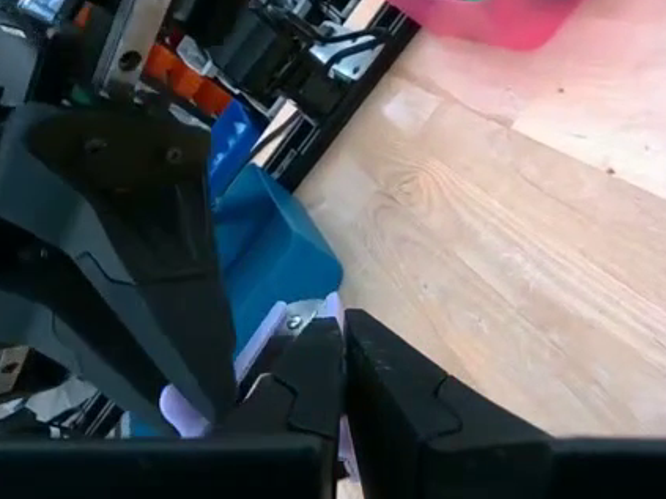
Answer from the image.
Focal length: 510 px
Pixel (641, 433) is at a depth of 10 in.
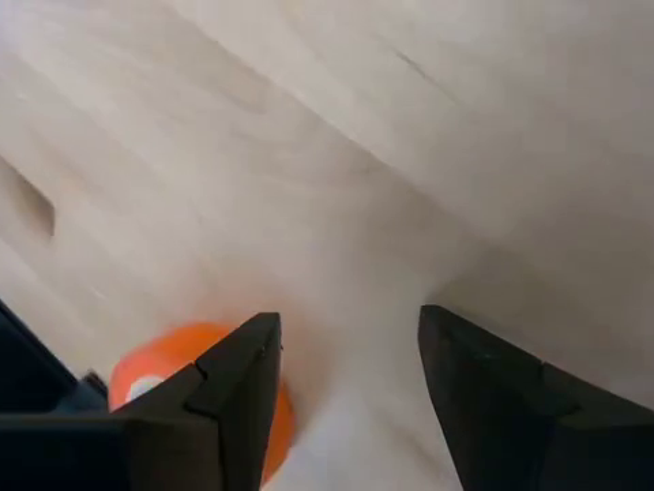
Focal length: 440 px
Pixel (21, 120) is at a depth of 6 in.
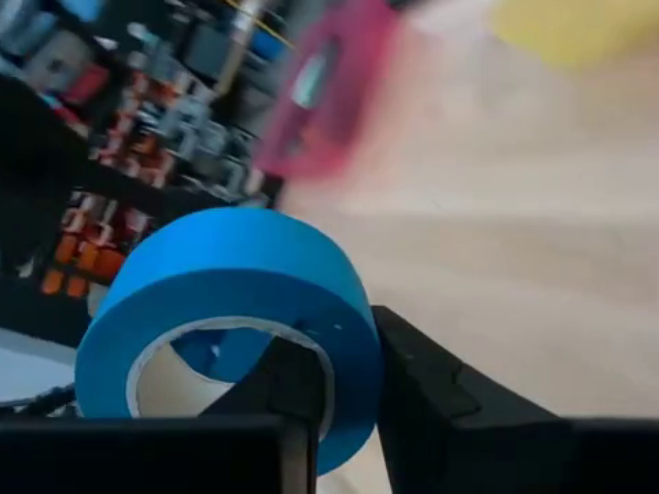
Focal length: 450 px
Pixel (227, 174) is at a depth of 93 in.
